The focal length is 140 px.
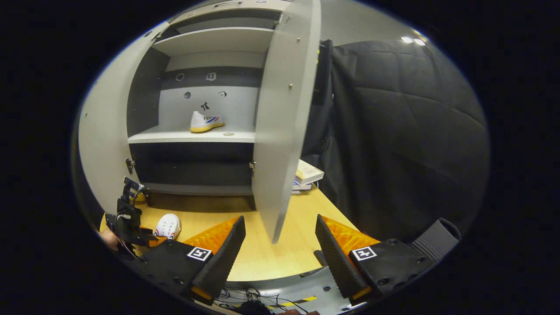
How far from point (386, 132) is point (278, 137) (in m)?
0.69

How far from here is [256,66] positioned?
0.52m

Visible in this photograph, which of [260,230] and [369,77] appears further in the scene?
[369,77]

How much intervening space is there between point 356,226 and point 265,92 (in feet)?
3.44

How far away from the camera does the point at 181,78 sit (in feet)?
1.37

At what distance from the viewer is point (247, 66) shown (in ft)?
1.65

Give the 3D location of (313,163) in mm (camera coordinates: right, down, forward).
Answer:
(266, 28, 1095)

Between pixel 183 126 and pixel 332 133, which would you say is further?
pixel 332 133

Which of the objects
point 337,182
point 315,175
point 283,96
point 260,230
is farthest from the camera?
point 337,182

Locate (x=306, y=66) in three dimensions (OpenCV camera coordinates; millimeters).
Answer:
(29, -123, 122)

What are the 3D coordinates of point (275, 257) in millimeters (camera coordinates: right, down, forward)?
(-14, 326, 318)

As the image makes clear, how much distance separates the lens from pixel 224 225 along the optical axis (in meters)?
0.11

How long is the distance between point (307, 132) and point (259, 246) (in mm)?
885

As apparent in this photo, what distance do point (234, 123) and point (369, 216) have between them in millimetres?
1016

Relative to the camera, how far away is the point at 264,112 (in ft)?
0.97

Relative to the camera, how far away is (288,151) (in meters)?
0.18

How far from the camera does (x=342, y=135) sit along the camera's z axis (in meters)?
0.90

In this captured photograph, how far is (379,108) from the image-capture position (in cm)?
58.0

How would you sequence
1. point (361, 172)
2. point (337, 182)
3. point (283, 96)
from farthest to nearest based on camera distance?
point (337, 182) → point (361, 172) → point (283, 96)

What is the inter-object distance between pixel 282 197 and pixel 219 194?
11.85 inches

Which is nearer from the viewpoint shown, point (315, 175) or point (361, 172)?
point (315, 175)

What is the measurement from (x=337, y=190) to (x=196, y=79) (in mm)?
1200

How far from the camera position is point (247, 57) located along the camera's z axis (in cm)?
47.7
